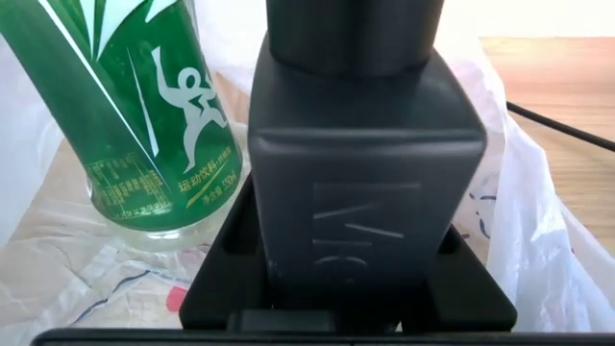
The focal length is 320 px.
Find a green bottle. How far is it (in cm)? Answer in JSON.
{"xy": [108, 52], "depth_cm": 8.9}
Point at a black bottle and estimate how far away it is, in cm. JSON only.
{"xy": [368, 137], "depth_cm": 4.8}
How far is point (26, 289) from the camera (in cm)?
12.7
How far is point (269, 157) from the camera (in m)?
0.05
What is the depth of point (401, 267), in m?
0.07
